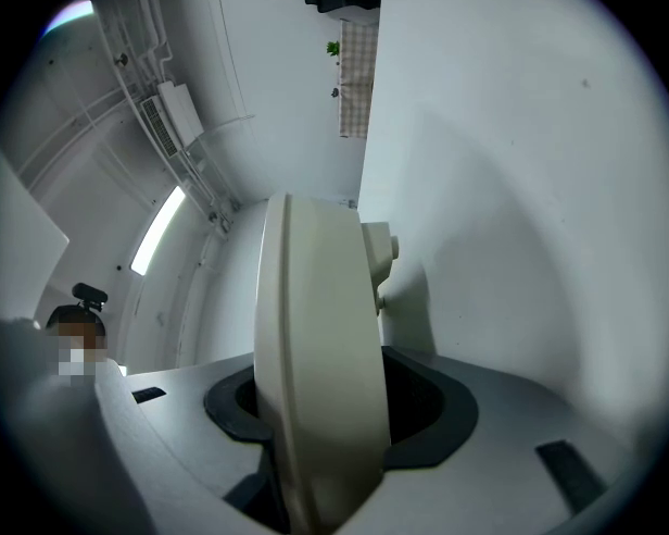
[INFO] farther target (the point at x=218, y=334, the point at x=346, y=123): The point at x=218, y=334.
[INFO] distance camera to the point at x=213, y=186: 2.54 m.
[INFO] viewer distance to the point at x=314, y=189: 3.12 m.
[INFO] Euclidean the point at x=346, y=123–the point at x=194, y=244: 2.87 m.
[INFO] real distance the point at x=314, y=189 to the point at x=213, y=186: 2.00 m.
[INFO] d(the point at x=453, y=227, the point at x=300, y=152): 3.12 m.
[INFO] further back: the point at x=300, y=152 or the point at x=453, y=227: The point at x=300, y=152.
